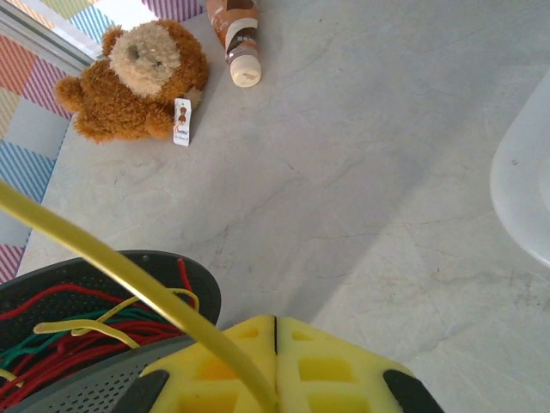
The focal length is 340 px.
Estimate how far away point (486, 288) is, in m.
0.205
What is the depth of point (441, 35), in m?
0.271
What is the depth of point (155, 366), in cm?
6.6
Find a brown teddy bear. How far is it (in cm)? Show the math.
Pixel: (123, 96)
Edges: (87, 137), (188, 32)
Size in the image = √((188 - 87)² + (137 - 32)²) = 146 px
True size ≈ 18.1 cm
Distance = focal length × true size / size in the image = 340 × 18.1 / 146 = 42.2 cm
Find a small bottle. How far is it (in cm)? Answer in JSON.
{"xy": [234, 17], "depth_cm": 36.3}
